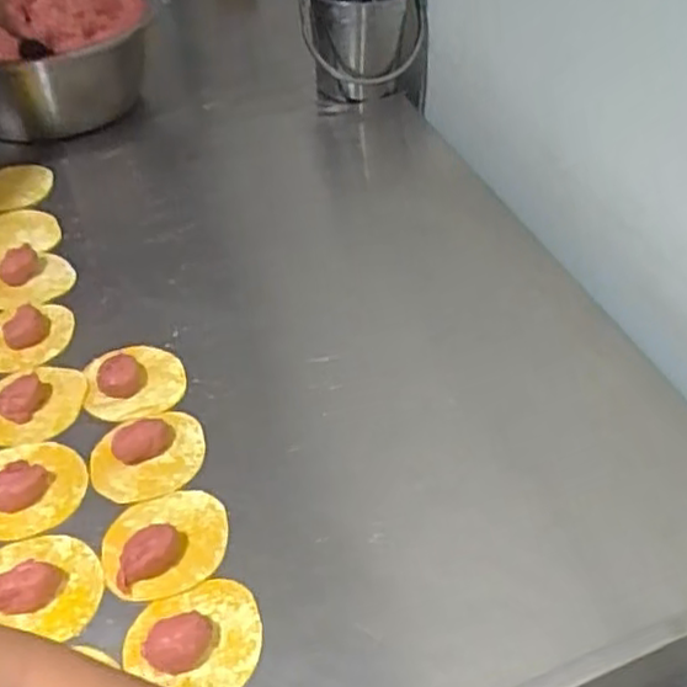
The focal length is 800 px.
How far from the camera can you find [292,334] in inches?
28.73

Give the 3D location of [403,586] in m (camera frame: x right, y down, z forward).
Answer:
(0.039, 0.157, 0.520)

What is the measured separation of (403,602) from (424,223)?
1.323 feet

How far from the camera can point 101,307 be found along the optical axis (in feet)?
2.48

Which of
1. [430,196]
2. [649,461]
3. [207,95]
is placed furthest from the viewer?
[207,95]

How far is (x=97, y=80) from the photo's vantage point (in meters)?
1.00

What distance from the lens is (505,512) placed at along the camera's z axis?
555 mm

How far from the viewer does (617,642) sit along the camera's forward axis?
0.45 meters

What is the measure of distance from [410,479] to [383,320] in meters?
0.18

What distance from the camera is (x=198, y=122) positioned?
1.00m

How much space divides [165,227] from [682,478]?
572 millimetres

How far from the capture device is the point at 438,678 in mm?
475

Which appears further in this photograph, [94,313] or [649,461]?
[94,313]

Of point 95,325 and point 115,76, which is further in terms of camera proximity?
point 115,76

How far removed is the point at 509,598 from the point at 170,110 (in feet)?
2.51

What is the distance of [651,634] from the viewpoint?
446 mm

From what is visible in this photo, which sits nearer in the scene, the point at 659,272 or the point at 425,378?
the point at 425,378

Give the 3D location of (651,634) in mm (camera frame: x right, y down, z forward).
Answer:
(172, 162, 446)

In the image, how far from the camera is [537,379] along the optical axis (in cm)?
65.5

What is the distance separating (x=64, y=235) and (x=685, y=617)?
0.67 meters

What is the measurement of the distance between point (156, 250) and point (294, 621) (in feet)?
1.43

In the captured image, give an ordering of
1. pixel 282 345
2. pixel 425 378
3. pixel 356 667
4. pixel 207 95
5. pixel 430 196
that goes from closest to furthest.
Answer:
1. pixel 356 667
2. pixel 425 378
3. pixel 282 345
4. pixel 430 196
5. pixel 207 95

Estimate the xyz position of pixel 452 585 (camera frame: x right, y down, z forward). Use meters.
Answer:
(0.070, 0.156, 0.518)
